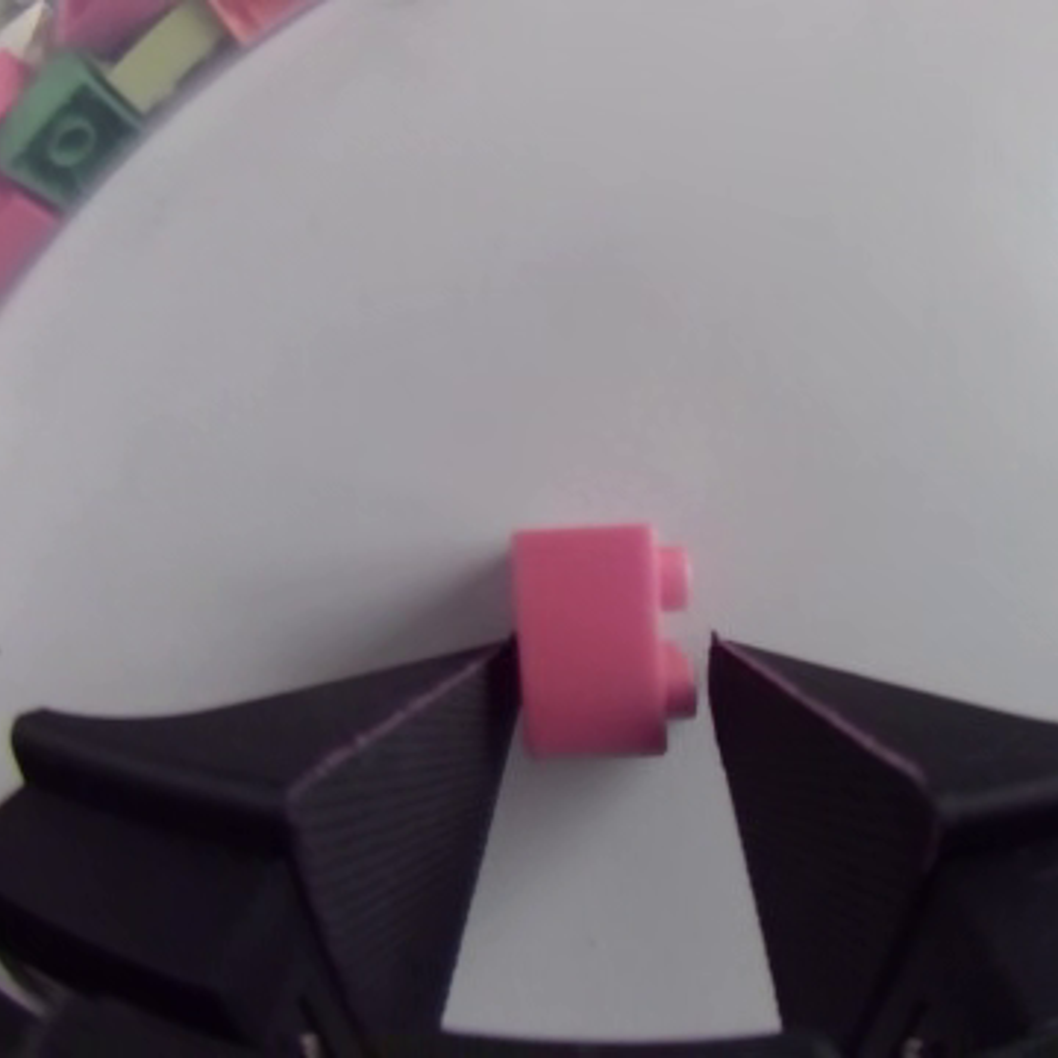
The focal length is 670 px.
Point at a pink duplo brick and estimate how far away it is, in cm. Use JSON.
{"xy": [598, 577], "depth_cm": 8.5}
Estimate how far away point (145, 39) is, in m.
0.103
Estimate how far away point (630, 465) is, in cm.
11.9
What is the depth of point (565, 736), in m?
0.086
